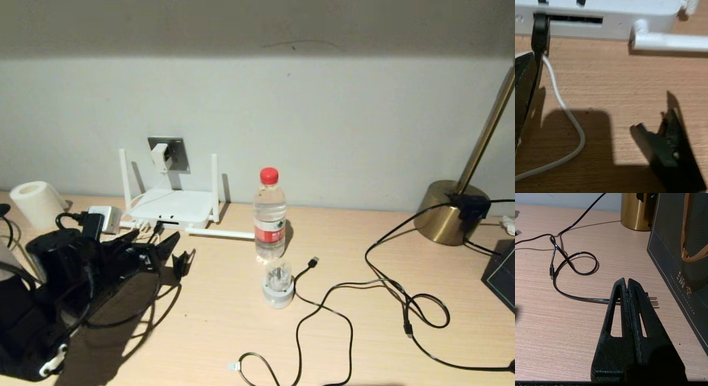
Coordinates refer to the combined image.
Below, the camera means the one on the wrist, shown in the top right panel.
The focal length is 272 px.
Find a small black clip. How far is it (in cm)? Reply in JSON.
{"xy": [668, 159], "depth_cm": 16.8}
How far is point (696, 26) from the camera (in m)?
0.271
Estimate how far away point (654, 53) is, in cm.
23.9
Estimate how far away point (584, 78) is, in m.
0.215
